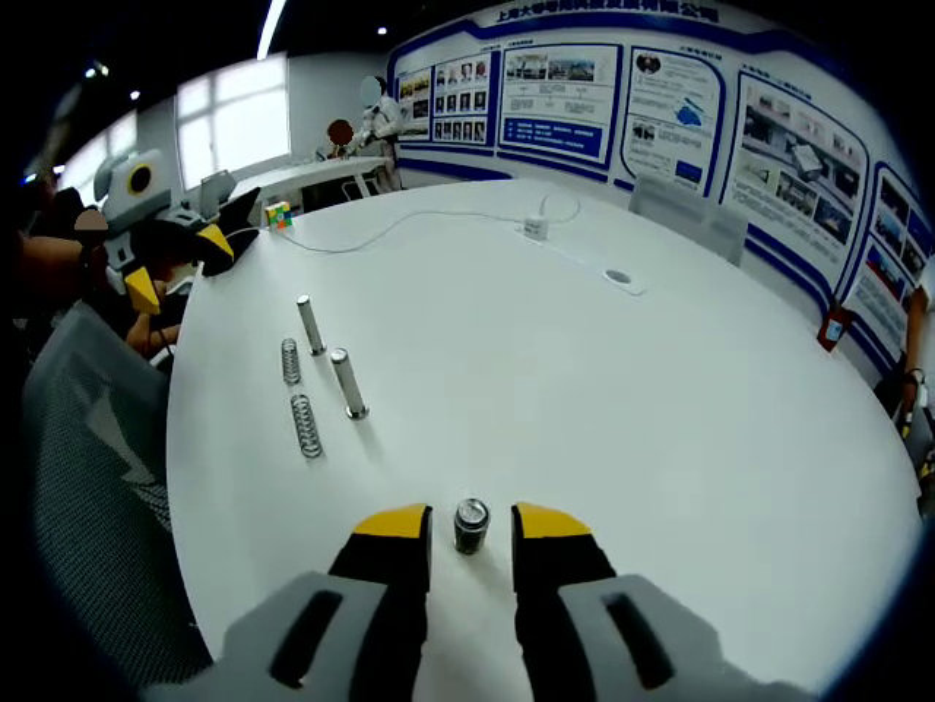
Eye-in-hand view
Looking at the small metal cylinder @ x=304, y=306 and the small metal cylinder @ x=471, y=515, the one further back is the small metal cylinder @ x=304, y=306.
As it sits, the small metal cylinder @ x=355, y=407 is 0.058 m tall.
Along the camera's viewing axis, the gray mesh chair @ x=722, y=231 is 0.688 m out.
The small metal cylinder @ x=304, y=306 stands 0.057 m high.
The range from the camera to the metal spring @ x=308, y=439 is 0.188 m.
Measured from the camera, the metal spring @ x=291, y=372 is 0.240 m away.
